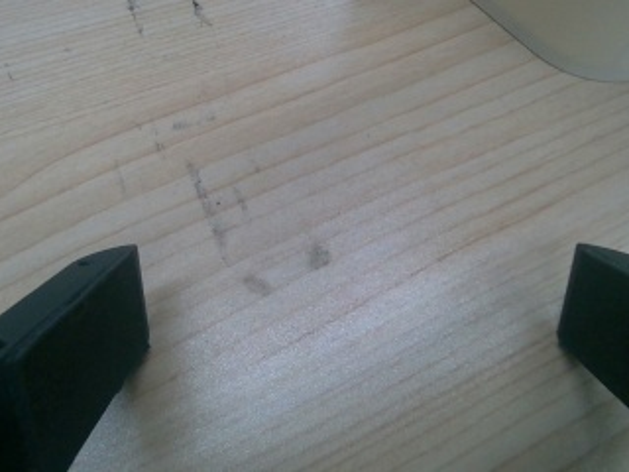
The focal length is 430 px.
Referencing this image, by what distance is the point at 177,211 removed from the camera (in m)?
0.123

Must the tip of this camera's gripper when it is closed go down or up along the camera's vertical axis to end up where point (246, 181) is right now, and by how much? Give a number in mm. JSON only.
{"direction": "up", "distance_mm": 24}

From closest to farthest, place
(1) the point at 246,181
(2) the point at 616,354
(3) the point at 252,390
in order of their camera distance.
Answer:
(2) the point at 616,354 → (3) the point at 252,390 → (1) the point at 246,181

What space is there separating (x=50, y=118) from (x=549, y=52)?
17.0cm

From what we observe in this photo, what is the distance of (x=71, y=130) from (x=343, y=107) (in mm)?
87

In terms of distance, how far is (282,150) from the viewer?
0.132 m

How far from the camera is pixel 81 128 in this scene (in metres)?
0.134

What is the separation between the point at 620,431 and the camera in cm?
10.1

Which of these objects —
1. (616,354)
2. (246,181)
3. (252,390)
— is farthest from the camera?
(246,181)

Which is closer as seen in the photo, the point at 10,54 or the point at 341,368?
the point at 341,368

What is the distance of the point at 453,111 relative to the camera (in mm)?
140

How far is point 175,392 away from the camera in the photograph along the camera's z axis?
0.102 meters

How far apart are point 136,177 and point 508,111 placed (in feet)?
0.394

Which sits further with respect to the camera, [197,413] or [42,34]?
[42,34]

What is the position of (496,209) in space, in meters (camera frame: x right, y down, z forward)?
(0.053, -0.008, 0.126)

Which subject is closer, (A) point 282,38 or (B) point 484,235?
(B) point 484,235

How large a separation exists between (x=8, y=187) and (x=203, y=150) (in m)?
0.058

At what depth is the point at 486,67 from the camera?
149mm

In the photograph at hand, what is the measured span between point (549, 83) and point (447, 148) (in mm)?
47

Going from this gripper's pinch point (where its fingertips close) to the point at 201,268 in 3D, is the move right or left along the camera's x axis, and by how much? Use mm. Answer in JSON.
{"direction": "left", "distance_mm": 38}

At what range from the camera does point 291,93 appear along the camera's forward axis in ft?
0.466

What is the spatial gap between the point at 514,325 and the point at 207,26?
0.141 metres

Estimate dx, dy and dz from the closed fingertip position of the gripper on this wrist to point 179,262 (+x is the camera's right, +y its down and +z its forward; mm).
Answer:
(-45, 0, 3)

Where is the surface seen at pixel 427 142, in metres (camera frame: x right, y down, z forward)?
(0.036, -0.029, 0.135)

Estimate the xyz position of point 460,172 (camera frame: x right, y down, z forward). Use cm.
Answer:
(4.5, -2.0, 13.1)

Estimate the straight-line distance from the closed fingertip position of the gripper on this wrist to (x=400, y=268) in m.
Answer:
0.016

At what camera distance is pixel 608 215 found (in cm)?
12.5
